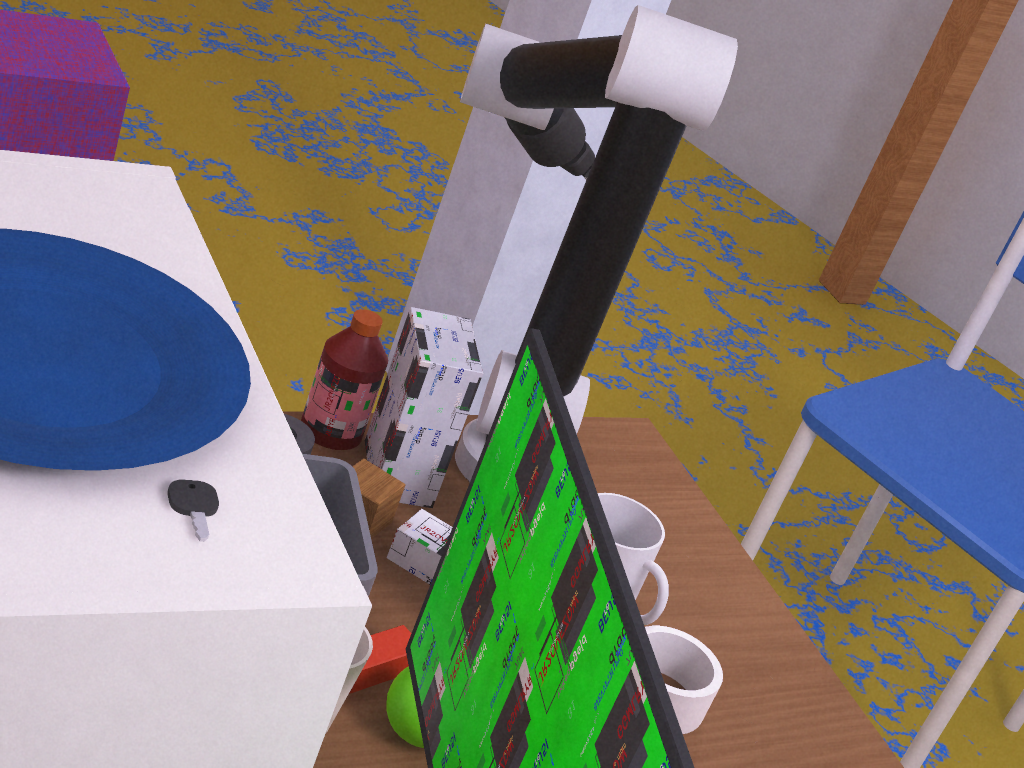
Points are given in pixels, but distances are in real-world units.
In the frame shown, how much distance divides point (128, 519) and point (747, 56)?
11.994 ft

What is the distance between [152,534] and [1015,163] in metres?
3.330

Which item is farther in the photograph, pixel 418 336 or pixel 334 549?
pixel 418 336

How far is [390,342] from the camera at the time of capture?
10.411 ft

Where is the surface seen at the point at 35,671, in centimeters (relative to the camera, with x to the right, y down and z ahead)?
(-22.0, 13.2, 79.4)

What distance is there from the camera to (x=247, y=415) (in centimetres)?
95.4

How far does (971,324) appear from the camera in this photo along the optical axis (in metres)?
2.715

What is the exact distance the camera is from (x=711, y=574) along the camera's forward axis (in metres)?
1.803

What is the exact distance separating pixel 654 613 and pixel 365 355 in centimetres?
38.5

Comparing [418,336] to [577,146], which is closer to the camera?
[418,336]

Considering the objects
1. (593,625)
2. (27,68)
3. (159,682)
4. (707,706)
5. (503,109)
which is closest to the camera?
(159,682)

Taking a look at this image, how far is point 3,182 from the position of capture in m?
1.077

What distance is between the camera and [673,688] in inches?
61.00

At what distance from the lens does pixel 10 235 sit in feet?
3.288

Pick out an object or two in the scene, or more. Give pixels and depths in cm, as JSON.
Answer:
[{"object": "bottle", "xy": [346, 383], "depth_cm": 172.8}]

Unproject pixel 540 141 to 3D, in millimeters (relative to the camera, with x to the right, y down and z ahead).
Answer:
(32, -269, 1911)

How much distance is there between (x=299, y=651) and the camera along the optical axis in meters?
0.853

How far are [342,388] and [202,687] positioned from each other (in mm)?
901
